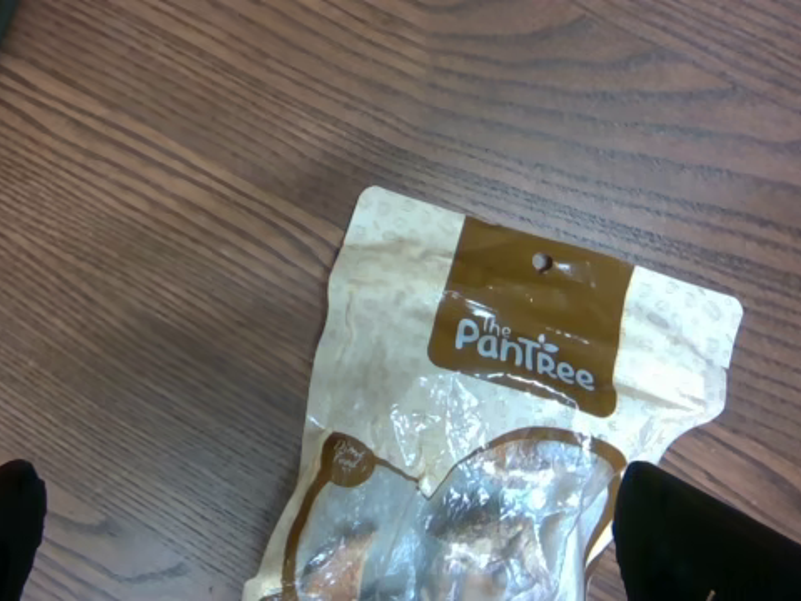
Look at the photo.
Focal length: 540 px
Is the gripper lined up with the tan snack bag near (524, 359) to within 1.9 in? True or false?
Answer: False.
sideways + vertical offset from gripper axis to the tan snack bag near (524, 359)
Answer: Right 3.0 in, then down 1.3 in.
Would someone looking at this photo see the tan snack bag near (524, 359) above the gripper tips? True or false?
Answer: True.
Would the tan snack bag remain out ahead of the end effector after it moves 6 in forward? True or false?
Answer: False.
